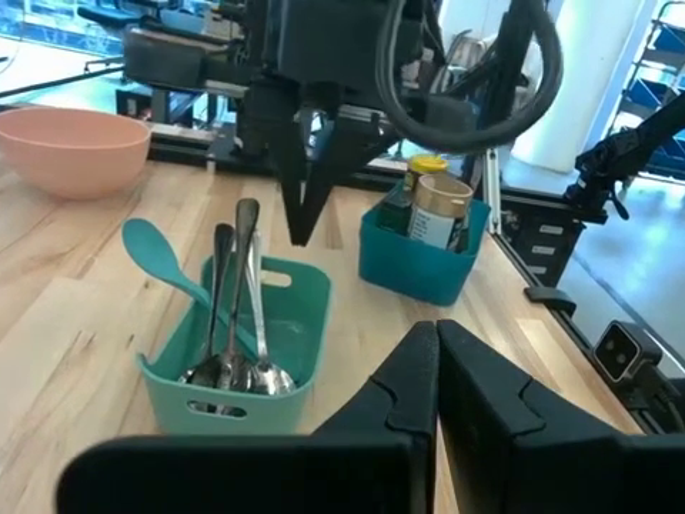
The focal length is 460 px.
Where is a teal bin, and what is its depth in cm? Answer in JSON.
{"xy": [418, 270], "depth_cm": 46.9}
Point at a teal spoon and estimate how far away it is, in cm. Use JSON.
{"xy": [149, 249], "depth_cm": 35.6}
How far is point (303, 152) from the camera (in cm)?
25.4
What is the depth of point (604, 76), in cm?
349.5
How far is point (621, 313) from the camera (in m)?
2.316
